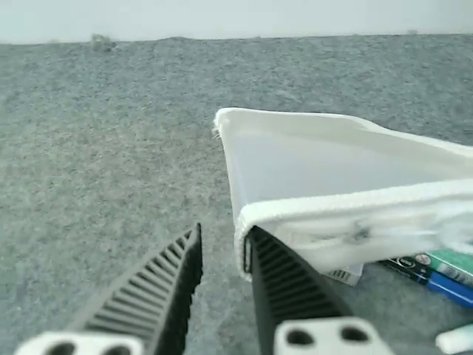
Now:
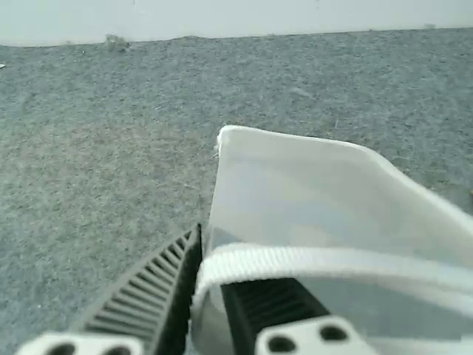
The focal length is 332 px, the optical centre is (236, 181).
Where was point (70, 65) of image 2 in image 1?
[55, 64]
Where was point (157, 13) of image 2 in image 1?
[144, 13]
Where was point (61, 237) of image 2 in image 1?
[43, 238]
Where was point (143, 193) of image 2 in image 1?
[129, 194]
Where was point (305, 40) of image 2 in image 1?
[291, 43]
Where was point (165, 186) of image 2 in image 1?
[151, 186]
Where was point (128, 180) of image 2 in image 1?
[113, 180]
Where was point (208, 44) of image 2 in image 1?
[195, 46]
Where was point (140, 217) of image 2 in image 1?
[125, 218]
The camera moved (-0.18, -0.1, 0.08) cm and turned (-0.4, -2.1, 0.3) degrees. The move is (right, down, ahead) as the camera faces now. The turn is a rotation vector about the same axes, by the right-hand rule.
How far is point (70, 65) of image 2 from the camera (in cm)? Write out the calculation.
Match in image 1: (55, 64)
Lens distortion: small
Corrected for the turn = (55, 64) rotated by (0.4, 2.1, -0.3) degrees = (69, 65)
Parallax in x = 69 - 70 = -1 px, too small to triangulate
Estimated depth: about 46.8 cm
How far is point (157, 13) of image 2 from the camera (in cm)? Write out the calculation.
Match in image 1: (144, 13)
Lens distortion: small
Corrected for the turn = (144, 13) rotated by (0.4, 2.1, -0.3) degrees = (156, 12)
Parallax in x = 156 - 157 = -1 px, too small to triangulate
Estimated depth: about 48.6 cm
